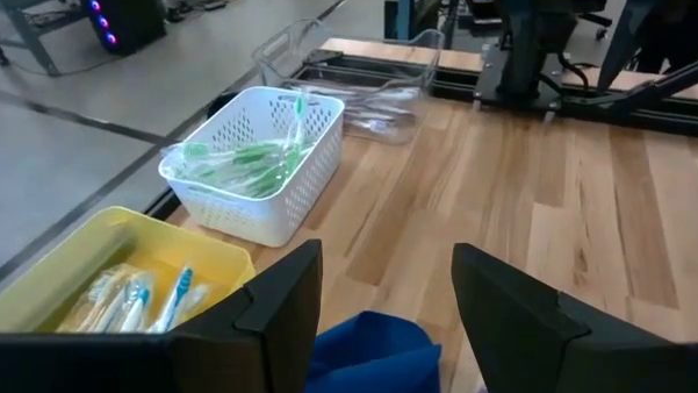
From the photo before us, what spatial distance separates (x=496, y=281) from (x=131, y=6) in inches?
151.95

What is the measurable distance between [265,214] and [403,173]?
20.7 centimetres

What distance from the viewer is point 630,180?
1.514ft

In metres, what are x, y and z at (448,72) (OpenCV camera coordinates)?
(0.175, -0.217, 0.657)

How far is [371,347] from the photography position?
0.32m

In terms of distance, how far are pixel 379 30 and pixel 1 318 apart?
3297mm

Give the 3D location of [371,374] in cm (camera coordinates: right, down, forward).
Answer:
(1.7, 13.8, 28.8)

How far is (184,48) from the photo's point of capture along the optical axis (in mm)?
3157

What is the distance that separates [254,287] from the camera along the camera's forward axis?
76 mm

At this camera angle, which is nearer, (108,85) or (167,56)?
(108,85)

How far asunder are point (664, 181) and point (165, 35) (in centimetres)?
386.8

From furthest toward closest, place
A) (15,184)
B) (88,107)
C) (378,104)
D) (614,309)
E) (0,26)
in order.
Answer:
(0,26), (88,107), (15,184), (378,104), (614,309)

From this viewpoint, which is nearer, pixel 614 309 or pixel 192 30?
pixel 614 309

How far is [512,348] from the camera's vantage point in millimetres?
73

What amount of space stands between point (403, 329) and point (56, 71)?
369.6 cm

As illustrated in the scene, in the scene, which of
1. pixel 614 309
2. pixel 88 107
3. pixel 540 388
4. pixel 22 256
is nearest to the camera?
pixel 540 388

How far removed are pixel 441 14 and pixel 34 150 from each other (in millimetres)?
2656

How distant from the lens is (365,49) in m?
0.76

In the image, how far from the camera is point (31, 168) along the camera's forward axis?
81.01 inches

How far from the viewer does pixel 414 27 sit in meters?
1.75

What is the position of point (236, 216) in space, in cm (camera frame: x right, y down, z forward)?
(-11.7, 2.1, 39.1)

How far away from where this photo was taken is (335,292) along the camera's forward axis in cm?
37.3
